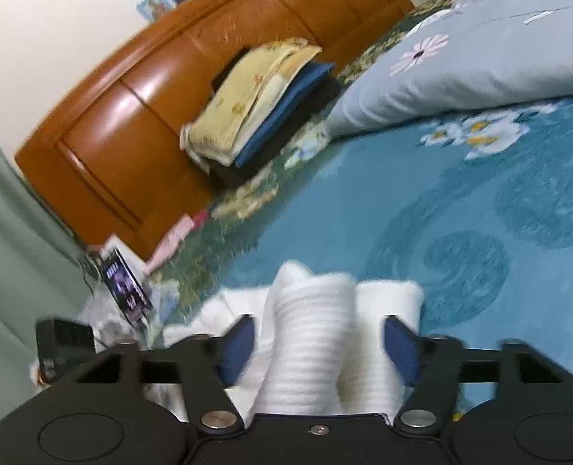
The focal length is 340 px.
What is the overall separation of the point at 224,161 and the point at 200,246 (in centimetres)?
22.4

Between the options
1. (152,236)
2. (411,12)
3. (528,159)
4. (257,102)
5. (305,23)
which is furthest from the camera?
(411,12)

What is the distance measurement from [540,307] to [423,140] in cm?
32.0

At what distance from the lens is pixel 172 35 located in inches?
38.52

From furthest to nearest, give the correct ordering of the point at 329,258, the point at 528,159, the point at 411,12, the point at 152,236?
1. the point at 411,12
2. the point at 152,236
3. the point at 329,258
4. the point at 528,159

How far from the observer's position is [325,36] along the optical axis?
3.825ft

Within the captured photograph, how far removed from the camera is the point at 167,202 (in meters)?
0.992

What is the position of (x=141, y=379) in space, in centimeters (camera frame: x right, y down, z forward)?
(-3.6, 3.5, 7.1)

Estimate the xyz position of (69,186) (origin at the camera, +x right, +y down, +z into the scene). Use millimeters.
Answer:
(-669, -142, 884)

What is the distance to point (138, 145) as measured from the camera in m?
0.942

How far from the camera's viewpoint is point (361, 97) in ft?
1.823

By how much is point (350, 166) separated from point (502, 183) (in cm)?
28.9

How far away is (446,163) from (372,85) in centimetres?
29.4

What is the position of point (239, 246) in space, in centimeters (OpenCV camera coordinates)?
(-8.3, 2.5, 59.5)

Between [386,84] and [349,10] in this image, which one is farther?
[349,10]

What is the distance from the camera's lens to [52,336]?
0.289 meters

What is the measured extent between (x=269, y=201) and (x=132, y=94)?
642 mm

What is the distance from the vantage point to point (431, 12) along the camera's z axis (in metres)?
1.038

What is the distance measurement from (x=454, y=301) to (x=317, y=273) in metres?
0.175

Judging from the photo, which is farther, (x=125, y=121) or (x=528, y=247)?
(x=125, y=121)

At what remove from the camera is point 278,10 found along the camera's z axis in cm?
109.3

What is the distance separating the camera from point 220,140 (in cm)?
82.6

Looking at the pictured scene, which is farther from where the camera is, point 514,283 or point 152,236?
point 152,236
